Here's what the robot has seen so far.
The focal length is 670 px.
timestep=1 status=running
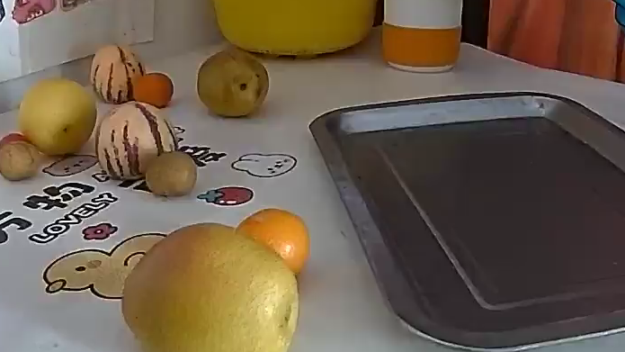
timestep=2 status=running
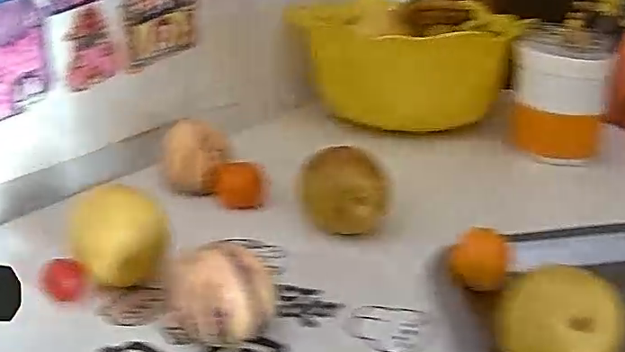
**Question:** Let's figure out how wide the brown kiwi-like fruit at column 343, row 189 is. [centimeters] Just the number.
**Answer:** 5.7

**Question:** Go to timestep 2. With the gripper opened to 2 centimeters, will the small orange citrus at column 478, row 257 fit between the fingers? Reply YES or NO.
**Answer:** NO

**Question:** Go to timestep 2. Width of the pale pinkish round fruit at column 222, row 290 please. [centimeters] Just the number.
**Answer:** 5.1

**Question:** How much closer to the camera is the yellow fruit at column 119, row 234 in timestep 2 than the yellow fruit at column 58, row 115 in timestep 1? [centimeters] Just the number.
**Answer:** 8.4

